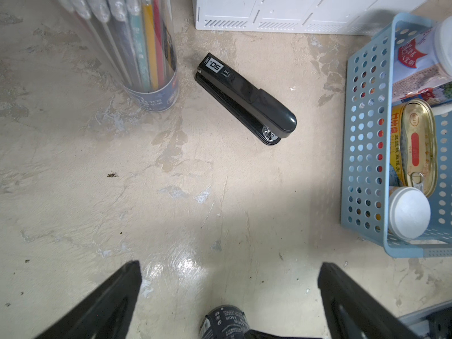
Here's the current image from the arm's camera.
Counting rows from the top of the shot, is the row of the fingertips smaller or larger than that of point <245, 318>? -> Smaller
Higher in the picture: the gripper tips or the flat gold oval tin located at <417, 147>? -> The flat gold oval tin located at <417, 147>
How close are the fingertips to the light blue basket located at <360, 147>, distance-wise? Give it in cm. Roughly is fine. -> 28 centimetres
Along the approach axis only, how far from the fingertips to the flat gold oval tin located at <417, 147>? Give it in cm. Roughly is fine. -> 22 centimetres
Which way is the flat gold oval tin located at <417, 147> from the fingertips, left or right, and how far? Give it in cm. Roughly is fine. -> Right: 30 centimetres
